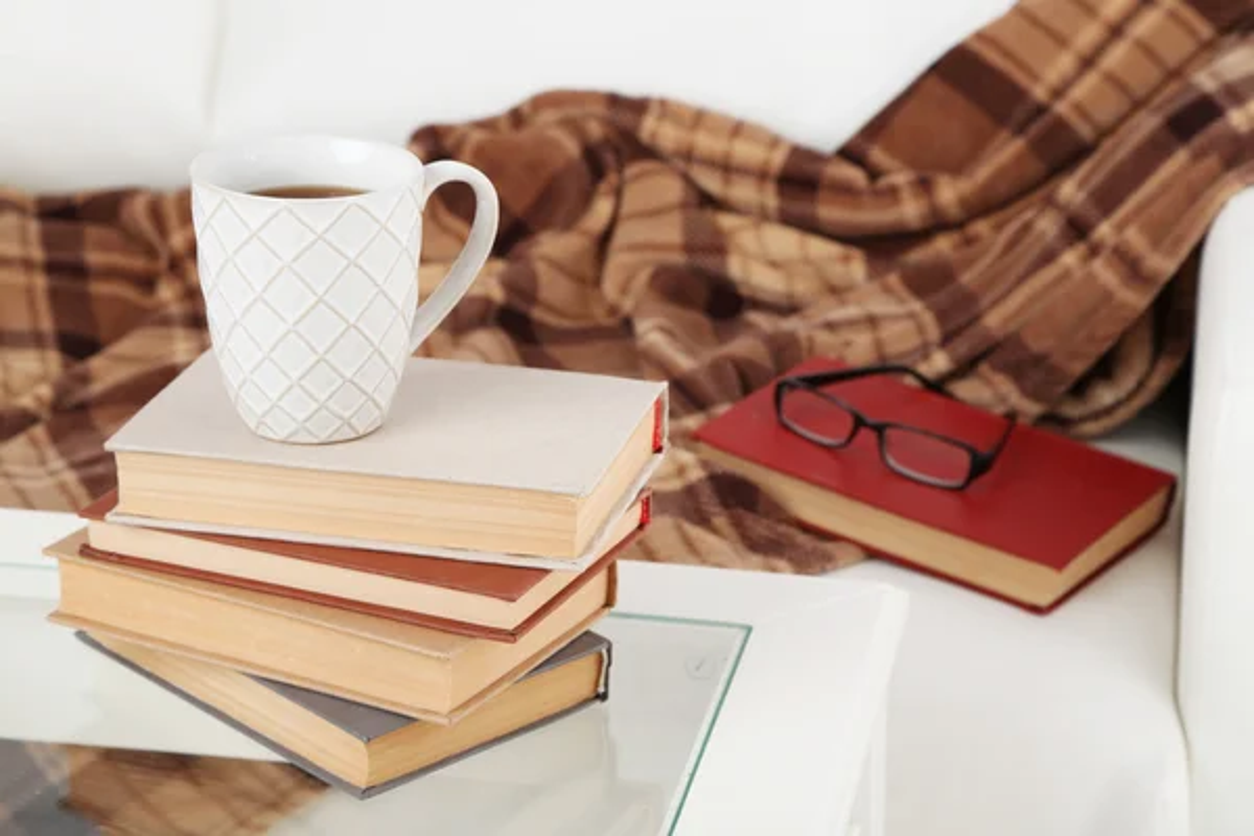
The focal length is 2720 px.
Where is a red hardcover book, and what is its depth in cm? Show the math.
Position in the image: (943, 527)
Opposite edges: (697, 435), (1152, 531)
Span in the image = √((1152 - 697)² + (531 - 435)²) = 465 px
Actual span ≈ 24.3 cm
Distance from the camera = focal length × actual span / span in the image = 2720 × 24.3 / 465 = 142.1 cm
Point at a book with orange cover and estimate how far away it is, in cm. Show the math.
Position in the image: (360, 575)
Opposite edges: (84, 550), (594, 575)
Span in the image = √((594 - 84)² + (575 - 550)²) = 511 px
Actual span ≈ 18.2 cm
Distance from the camera = focal length × actual span / span in the image = 2720 × 18.2 / 511 = 96.9 cm
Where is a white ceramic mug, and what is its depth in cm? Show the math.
Position in the image: (322, 276)
Opposite edges: (287, 439), (354, 141)
Span in the image = √((354 - 287)² + (439 - 141)²) = 305 px
Actual span ≈ 11.1 cm
Distance from the camera = focal length × actual span / span in the image = 2720 × 11.1 / 305 = 99.0 cm
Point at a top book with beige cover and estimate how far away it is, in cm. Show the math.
Position in the image: (410, 465)
Opposite edges: (118, 473), (661, 452)
Span in the image = √((661 - 118)² + (473 - 452)²) = 543 px
Actual span ≈ 19.6 cm
Distance from the camera = focal length × actual span / span in the image = 2720 × 19.6 / 543 = 98.2 cm
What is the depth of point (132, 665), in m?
1.041
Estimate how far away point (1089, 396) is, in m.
1.587
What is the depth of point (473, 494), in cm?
95.9
